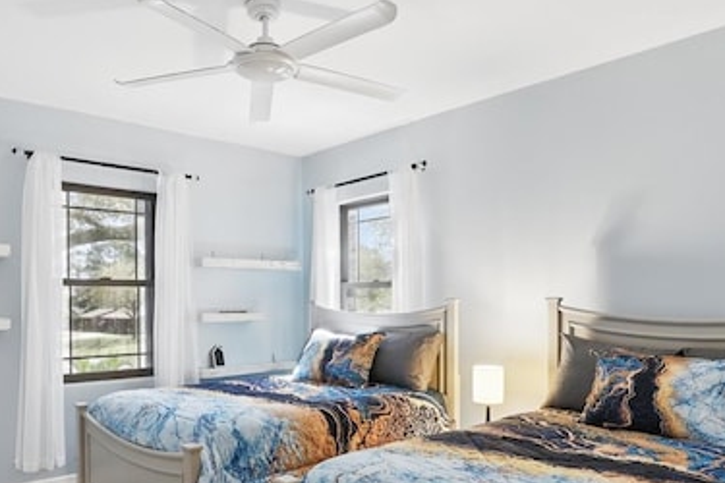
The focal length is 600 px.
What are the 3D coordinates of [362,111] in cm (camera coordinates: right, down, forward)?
(-2, -90, 439)

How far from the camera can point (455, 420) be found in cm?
397

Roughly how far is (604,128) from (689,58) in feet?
1.66

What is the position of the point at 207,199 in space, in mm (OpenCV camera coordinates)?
(-1285, -332, 4926)

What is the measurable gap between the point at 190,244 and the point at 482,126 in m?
2.31

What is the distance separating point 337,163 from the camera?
17.3 feet

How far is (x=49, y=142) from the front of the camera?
13.3 feet

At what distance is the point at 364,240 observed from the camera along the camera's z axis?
5148 mm

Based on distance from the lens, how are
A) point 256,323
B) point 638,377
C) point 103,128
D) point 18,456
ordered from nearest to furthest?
point 638,377, point 18,456, point 103,128, point 256,323

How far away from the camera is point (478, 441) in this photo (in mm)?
2353

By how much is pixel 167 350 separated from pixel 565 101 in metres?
3.16

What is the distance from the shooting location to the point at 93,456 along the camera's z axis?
3.37 metres

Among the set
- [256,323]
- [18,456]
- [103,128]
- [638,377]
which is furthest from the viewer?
[256,323]

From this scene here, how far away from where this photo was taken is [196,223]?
4845 mm

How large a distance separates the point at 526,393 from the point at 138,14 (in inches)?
120

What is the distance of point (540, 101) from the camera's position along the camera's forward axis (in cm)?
399

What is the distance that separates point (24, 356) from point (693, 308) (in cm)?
391

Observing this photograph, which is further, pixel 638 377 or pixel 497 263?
pixel 497 263

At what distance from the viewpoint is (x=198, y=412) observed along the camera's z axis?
2.89 metres

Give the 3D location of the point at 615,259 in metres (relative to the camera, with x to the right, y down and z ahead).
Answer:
(1.41, 0.12, 3.56)

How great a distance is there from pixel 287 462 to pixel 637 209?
234 cm

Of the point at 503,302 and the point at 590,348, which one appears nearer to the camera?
the point at 590,348
